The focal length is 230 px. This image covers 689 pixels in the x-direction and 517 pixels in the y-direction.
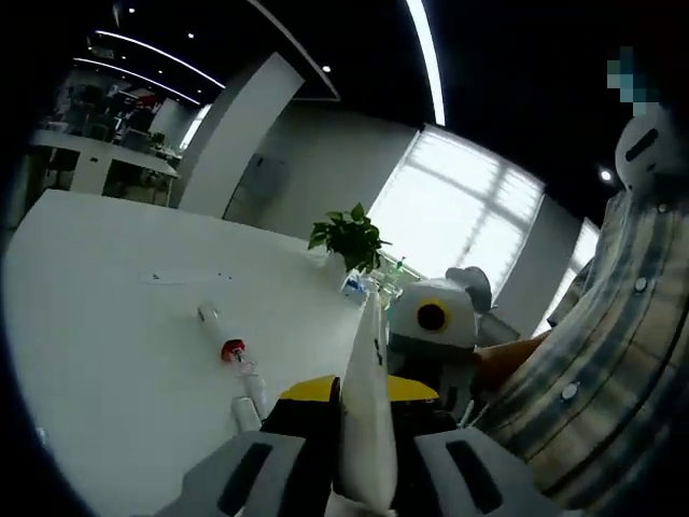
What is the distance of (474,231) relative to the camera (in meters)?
2.218

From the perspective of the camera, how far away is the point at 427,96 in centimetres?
197.4

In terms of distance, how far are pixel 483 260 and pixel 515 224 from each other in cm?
58.0

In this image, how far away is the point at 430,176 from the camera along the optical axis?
2385 millimetres

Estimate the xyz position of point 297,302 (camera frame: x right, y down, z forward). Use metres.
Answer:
(-0.175, 0.089, 0.675)

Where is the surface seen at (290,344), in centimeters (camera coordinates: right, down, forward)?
(-13.9, 15.3, 45.8)

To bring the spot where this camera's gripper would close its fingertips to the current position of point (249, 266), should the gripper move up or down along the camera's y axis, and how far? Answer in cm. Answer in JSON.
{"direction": "up", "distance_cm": 7.2}

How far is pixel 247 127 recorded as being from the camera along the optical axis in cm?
205.2

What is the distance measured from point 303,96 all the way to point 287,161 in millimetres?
1211

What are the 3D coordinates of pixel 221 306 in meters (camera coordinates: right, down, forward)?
(-0.292, 0.073, 0.432)

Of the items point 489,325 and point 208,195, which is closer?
point 489,325

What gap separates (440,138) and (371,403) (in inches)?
119.57

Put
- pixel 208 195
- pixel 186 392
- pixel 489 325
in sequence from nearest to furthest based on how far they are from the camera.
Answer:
1. pixel 186 392
2. pixel 489 325
3. pixel 208 195

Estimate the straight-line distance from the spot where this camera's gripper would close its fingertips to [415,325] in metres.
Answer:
0.074

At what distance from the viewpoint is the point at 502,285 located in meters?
2.065

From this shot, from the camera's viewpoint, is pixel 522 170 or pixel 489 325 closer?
pixel 489 325

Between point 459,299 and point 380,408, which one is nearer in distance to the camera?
point 380,408

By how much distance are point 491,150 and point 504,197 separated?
24.75 inches

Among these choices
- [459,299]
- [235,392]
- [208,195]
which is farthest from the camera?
[208,195]

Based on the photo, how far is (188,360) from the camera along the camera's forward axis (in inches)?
10.15

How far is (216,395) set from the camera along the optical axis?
0.239m

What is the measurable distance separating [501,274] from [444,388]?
8.096ft

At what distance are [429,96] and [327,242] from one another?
2.313 m

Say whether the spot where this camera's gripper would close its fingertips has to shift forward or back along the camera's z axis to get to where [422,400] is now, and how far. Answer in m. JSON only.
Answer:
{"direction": "back", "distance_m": 0.044}

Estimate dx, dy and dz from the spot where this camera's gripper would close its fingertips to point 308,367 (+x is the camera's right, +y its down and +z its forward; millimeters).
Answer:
(-90, 137, 293)

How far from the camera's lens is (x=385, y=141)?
253.3 centimetres

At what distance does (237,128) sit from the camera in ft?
6.447
